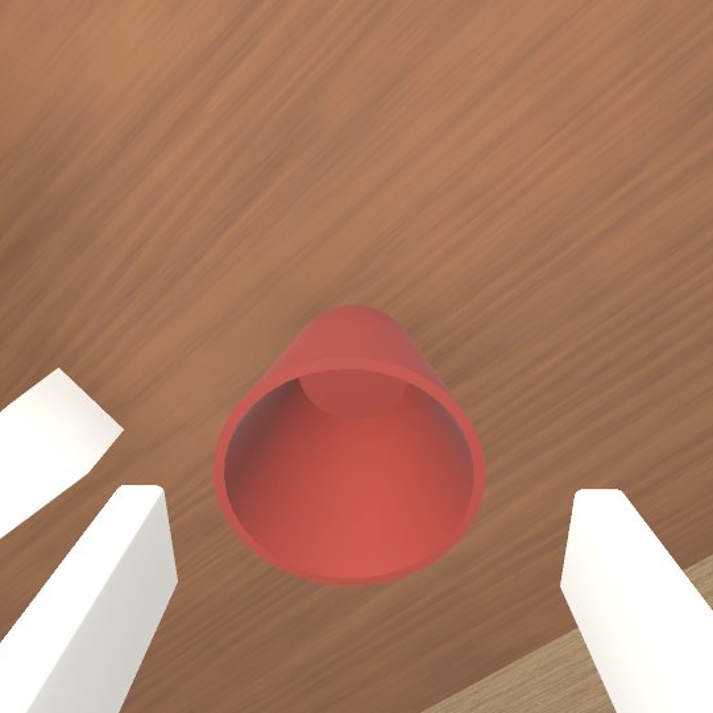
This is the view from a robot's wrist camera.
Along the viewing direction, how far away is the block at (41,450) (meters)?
Approx. 0.194 m
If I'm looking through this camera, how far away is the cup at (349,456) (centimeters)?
Approx. 20.1 cm
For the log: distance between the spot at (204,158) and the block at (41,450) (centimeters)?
Approx. 12.1 cm
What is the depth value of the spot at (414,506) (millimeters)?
Approx. 169 mm
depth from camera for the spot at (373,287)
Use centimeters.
Approx. 20.3 cm
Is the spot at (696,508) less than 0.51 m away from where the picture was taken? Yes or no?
Yes
